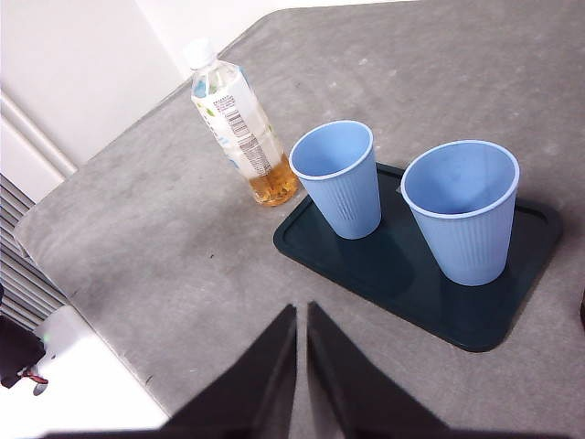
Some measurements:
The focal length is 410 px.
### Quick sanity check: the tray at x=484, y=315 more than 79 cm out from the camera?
No.

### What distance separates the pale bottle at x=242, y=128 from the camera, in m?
About 0.438 m.

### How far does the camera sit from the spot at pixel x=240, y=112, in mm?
About 427 mm.

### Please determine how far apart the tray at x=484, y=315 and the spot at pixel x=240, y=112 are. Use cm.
About 29.9 cm.

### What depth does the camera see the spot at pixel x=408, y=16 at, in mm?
About 730 mm.

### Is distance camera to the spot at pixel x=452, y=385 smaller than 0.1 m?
No.

